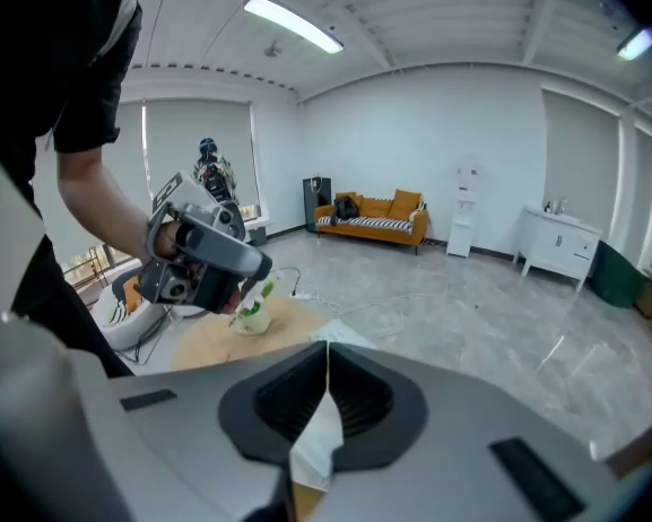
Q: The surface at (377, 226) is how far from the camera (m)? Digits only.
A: 2.26
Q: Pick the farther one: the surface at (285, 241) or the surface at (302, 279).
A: surface at (285, 241)
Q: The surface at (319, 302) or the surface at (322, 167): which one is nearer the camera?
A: surface at (319, 302)
